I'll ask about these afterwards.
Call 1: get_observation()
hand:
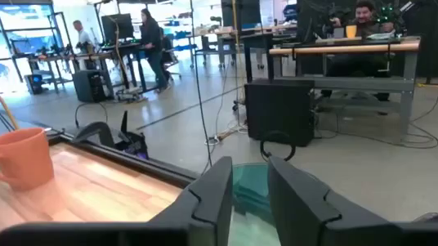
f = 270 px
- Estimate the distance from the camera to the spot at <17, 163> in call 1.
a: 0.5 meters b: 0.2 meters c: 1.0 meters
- a
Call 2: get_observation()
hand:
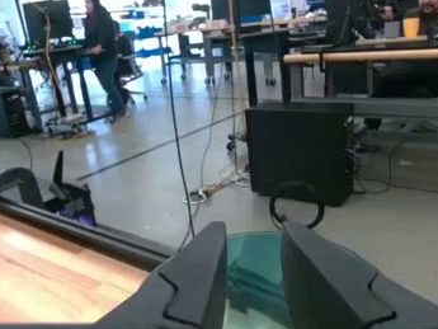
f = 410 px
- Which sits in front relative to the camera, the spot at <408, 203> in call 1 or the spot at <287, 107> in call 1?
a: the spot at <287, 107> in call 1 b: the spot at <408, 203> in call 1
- b
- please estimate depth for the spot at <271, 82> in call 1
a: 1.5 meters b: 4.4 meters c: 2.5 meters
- c
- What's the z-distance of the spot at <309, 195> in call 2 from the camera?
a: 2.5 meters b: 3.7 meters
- a
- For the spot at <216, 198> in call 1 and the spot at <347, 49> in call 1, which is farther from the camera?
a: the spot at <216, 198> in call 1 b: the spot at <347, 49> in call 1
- b
